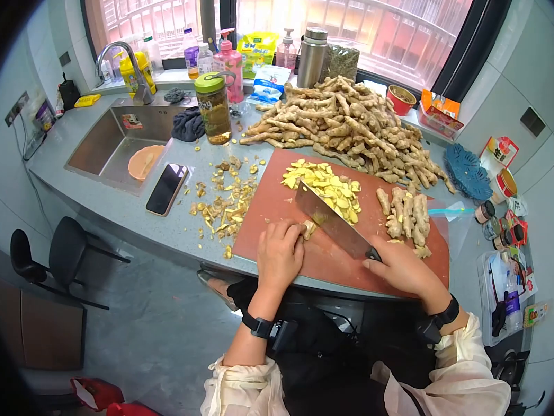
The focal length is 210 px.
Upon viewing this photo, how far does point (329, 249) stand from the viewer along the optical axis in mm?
433

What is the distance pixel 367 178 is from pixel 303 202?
0.711 feet

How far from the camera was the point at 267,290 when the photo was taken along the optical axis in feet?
1.219

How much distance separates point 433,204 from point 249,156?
54.9 cm

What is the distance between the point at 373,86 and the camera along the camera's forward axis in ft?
2.116

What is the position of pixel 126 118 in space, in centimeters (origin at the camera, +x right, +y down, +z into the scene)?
(-75.4, -42.4, 77.8)

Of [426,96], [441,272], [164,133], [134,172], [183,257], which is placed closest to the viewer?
[441,272]

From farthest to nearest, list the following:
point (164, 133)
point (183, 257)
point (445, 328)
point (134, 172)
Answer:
point (183, 257) > point (164, 133) > point (134, 172) > point (445, 328)

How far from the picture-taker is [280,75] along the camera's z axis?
64.7 centimetres

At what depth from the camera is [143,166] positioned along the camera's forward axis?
75.6 cm

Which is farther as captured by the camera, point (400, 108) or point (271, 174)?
point (400, 108)

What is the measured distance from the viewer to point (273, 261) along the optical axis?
37.6cm

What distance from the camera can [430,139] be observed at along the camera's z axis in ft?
2.059

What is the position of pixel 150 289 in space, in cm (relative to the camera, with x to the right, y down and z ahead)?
(-82.7, 52.4, 112.6)

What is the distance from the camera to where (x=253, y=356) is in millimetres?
308

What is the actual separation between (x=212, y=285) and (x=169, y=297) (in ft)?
1.586

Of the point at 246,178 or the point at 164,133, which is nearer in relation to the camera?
the point at 246,178

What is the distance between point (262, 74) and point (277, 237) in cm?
59.7

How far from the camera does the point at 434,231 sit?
44.8cm

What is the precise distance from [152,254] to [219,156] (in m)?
1.029

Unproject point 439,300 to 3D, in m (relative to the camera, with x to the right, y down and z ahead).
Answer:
(0.261, 0.155, 0.246)

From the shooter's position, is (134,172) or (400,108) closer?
(400,108)

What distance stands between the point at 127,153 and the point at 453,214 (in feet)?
4.587
